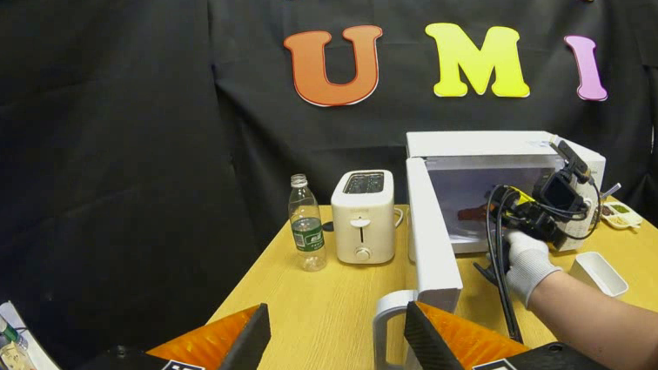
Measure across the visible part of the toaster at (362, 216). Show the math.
Real span ≈ 11.5 cm
Opposite edges: (333, 219), (394, 214)
Span in the image = √((394 - 333)² + (219 - 214)²) = 61 px
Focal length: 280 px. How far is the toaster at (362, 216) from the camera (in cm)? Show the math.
Depth = focal length × real span / span in the image = 280 × 11.5 / 61 = 52.8 cm
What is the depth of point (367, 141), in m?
0.853
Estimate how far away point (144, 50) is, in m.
0.525
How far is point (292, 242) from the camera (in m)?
0.657
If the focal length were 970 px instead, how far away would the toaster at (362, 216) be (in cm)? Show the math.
Depth = focal length × real span / span in the image = 970 × 11.5 / 61 = 182.9 cm
